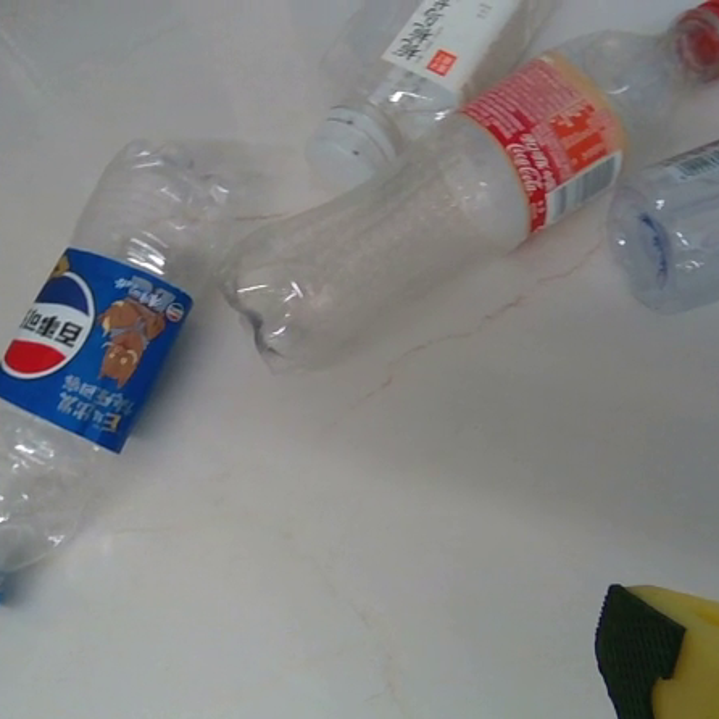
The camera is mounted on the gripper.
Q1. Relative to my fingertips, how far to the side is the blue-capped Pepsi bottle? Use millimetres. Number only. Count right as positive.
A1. -93

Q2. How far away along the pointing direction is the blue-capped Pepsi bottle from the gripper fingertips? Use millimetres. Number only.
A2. 162

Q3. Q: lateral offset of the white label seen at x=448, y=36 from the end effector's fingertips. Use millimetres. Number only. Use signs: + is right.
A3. 68

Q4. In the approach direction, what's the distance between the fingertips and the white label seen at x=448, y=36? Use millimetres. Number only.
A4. 240

